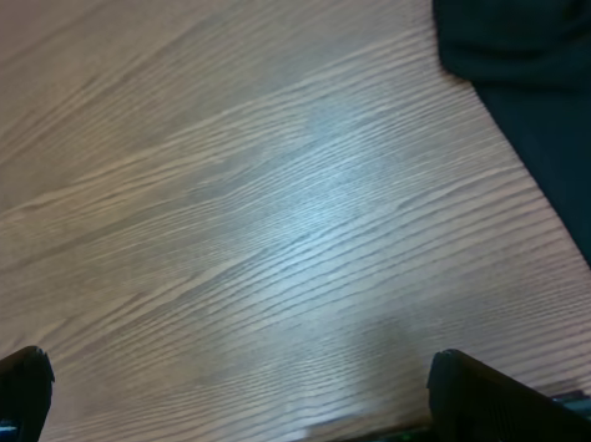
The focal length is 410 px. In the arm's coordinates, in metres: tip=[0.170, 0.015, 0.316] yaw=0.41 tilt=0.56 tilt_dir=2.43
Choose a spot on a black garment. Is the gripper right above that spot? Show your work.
Black garment: pixel (546, 54)
Spot straight below the gripper: (328, 279)
Offset right in the image ≈ 0.190 m
Offset up in the image ≈ 0.198 m
Image right, in the arm's axes = (cos(yaw), sin(yaw)) = (cos(0.41), sin(0.41)) = (0.917, 0.399)
Image up, in the arm's axes = (-sin(yaw), cos(yaw)) = (-0.399, 0.917)
Move = offset right · image right + offset up · image up = 0.190 · (0.917, 0.399) + 0.198 · (-0.399, 0.917) = (0.095, 0.257) m
Target = tip + move = (0.170, 0.015) + (0.095, 0.257) = (0.265, 0.272) m
Distance to move = √(0.095² + 0.257²) = 0.274 m
Lined up (within 0.02 m)? 0.274 ≥ 0.02, so no
